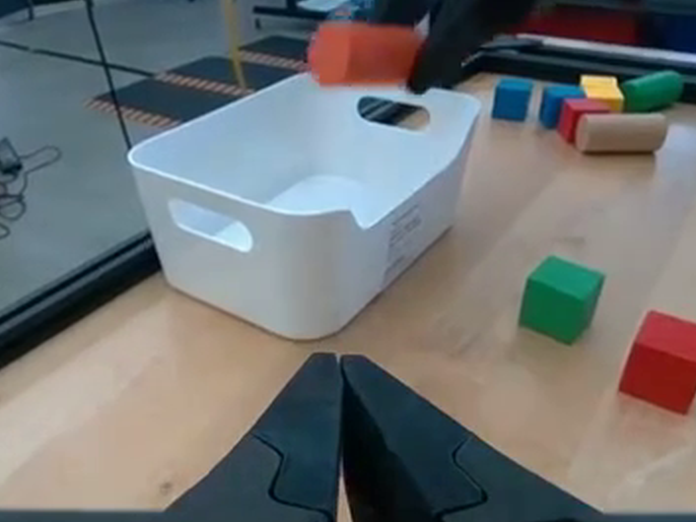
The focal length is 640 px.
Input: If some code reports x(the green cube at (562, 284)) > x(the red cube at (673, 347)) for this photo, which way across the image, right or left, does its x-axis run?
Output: left
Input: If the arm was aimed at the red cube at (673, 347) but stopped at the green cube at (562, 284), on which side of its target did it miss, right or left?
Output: left
